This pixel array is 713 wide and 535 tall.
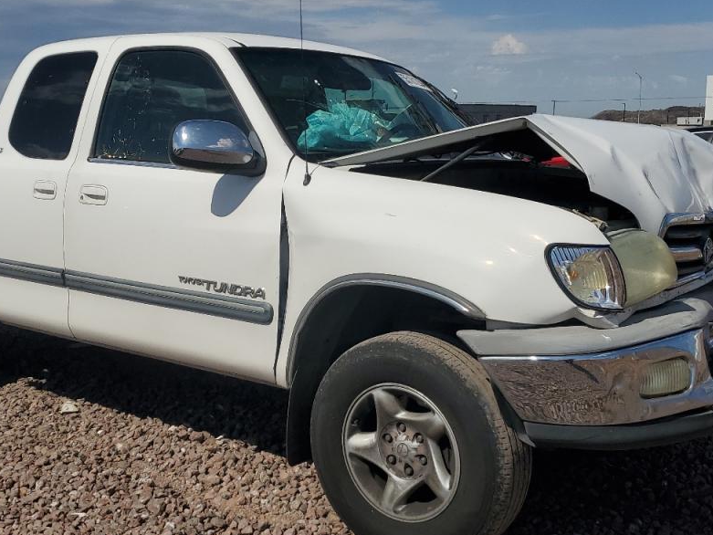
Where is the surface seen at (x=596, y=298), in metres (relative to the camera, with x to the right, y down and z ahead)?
(0.78, 0.10, 3.14)

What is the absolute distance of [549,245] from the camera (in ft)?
10.1

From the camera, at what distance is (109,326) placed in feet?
14.2

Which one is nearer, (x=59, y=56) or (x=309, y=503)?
(x=309, y=503)

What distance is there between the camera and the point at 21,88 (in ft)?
16.1

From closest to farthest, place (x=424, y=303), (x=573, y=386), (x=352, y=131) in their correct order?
(x=573, y=386), (x=424, y=303), (x=352, y=131)

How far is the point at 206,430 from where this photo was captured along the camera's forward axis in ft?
15.8

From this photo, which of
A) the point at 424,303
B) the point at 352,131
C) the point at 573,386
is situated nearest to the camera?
the point at 573,386

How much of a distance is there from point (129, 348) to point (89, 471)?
23.3 inches

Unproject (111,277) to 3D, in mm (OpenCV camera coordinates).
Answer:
(-1100, 43, 4252)

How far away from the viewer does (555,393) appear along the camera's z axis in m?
3.03

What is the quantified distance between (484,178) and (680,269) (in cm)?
106

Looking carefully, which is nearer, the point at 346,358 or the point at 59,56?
the point at 346,358

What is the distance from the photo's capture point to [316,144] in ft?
13.1

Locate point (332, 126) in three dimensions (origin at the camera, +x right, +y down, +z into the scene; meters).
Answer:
(-0.10, -0.61, 4.15)

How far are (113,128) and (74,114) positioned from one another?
30cm

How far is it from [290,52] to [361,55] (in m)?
0.62

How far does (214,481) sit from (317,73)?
1915mm

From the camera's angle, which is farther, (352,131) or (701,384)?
(352,131)

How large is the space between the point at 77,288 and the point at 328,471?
163cm

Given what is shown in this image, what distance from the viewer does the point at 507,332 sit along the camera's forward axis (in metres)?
3.11

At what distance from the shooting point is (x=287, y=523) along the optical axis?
3.80m

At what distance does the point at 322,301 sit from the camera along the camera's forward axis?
3561 millimetres
